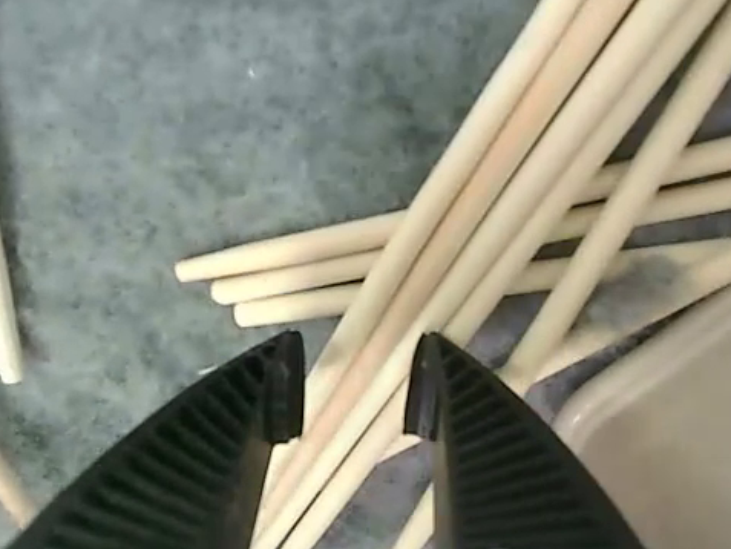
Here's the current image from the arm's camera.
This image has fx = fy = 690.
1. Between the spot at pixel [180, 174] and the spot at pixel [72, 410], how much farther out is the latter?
26 mm
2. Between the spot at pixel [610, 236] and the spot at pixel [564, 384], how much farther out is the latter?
27 mm
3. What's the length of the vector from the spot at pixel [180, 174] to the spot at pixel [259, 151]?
16 mm
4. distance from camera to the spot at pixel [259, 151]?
126 mm
